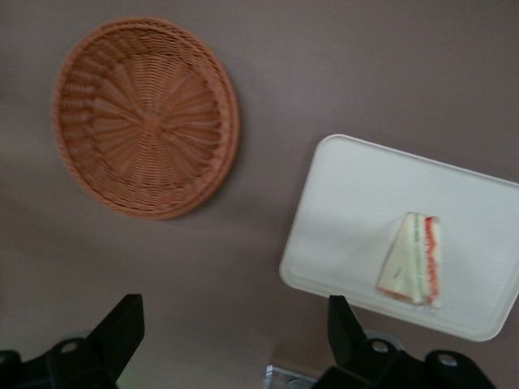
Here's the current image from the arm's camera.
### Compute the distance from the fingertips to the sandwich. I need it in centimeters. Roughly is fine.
Approximately 44 centimetres

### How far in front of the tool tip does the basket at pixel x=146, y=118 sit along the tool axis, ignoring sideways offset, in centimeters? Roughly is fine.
Approximately 38 centimetres

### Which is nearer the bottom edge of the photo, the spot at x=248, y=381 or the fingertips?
The spot at x=248, y=381

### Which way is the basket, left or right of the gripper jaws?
Left

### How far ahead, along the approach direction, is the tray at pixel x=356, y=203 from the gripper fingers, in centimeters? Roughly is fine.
Approximately 35 centimetres

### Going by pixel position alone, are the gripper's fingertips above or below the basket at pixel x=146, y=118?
Below

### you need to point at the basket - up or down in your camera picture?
Up

